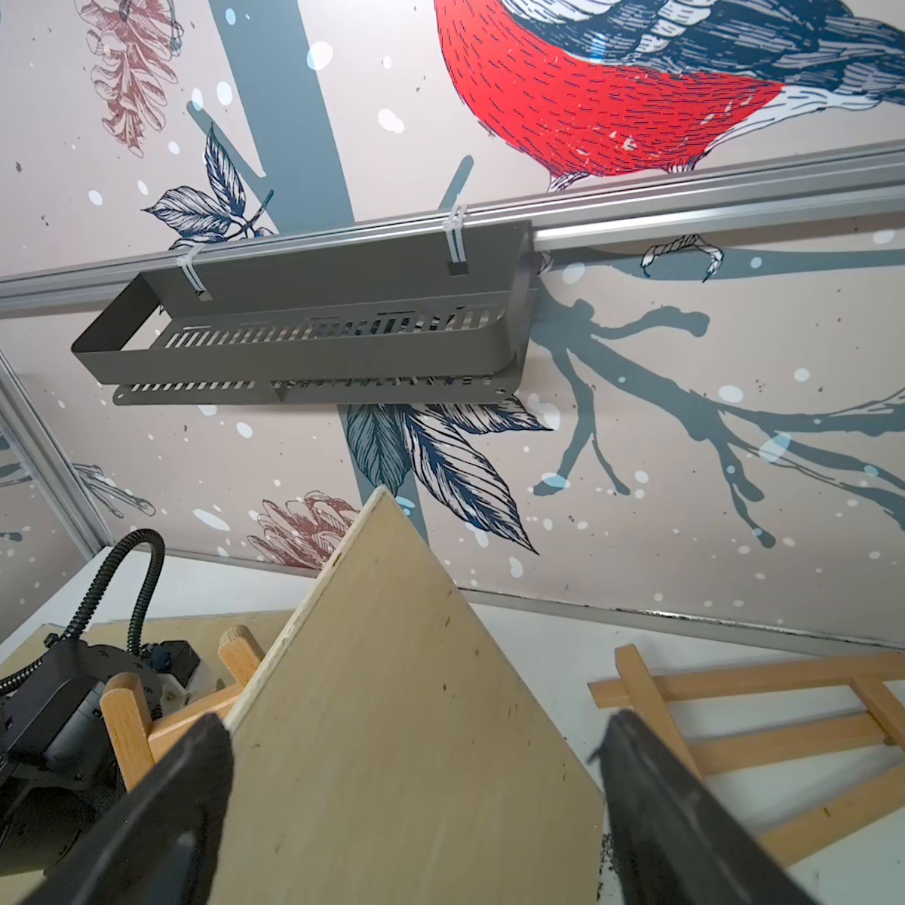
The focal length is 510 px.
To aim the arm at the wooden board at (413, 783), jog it 0.3 cm to the left and 16.4 cm down.
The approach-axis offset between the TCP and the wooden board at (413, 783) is 9.3 cm.
